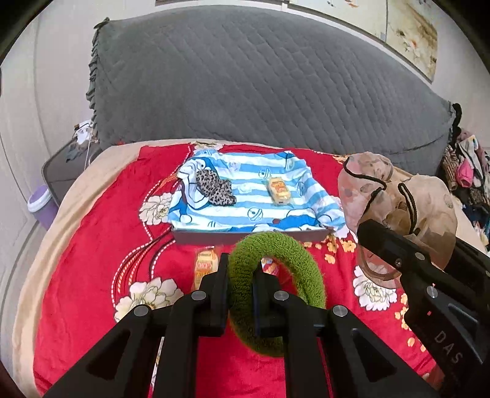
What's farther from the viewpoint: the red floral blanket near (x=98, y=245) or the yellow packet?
yellow packet
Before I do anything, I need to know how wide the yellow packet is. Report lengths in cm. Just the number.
4.7
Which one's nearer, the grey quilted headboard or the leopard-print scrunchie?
leopard-print scrunchie
